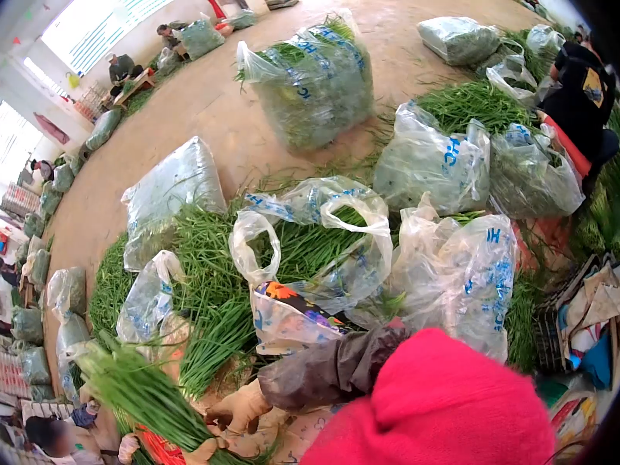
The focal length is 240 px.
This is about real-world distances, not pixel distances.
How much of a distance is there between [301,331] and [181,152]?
111.9cm

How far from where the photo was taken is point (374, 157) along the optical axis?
3.808ft

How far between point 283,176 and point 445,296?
3.078 feet

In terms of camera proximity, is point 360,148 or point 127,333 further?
point 360,148

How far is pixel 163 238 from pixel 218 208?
315mm

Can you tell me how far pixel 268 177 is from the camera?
1240mm

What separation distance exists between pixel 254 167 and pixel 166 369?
111.4 cm

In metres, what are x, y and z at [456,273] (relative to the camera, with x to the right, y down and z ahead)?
(0.480, 0.131, 0.660)

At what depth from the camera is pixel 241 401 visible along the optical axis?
11.92 inches

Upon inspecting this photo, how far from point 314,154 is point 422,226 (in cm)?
80.2

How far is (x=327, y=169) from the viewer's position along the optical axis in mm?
1178

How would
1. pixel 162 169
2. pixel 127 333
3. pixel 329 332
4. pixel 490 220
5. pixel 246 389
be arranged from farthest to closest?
pixel 162 169, pixel 127 333, pixel 490 220, pixel 329 332, pixel 246 389

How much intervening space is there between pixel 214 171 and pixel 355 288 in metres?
0.894

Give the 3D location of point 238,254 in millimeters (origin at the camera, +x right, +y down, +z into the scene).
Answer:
(-225, 69, 724)

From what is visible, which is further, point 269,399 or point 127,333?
point 127,333

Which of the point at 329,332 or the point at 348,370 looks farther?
the point at 329,332

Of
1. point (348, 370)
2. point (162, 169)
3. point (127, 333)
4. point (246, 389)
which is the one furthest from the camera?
point (162, 169)

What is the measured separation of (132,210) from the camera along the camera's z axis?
1017 mm

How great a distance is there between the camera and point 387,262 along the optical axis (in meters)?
0.646

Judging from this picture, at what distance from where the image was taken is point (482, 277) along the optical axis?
0.625m

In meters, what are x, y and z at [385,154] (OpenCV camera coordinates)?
(0.325, -0.331, 0.938)

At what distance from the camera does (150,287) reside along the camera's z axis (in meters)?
0.941

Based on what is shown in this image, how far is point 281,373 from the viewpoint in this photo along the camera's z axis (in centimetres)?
32.3
